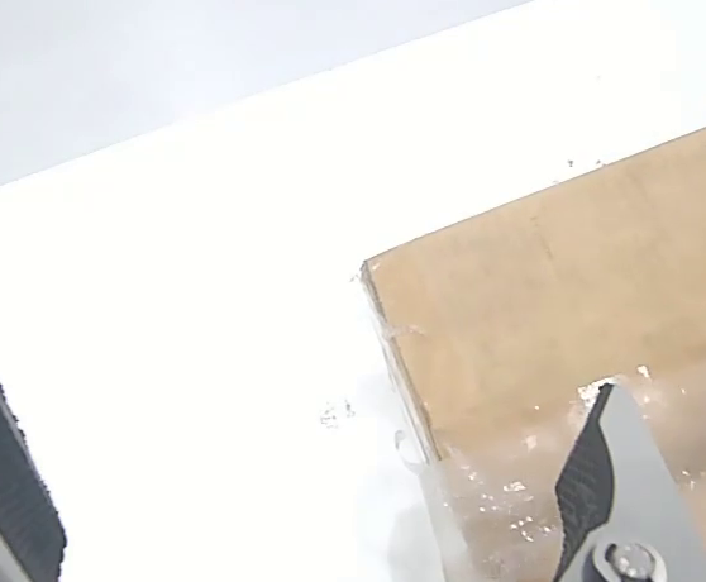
Looking at pixel <222, 454> and pixel <406, 386>, the camera sits closer to pixel <406, 386>.
The depth of pixel <525, 577> is 19 cm.
Checking pixel <186, 157> against pixel <661, 542>, the farther from the camera turns out to be pixel <186, 157>.
Comparing how far pixel <444, 47> and pixel <225, 496> are from the camera, the farther is pixel <444, 47>.
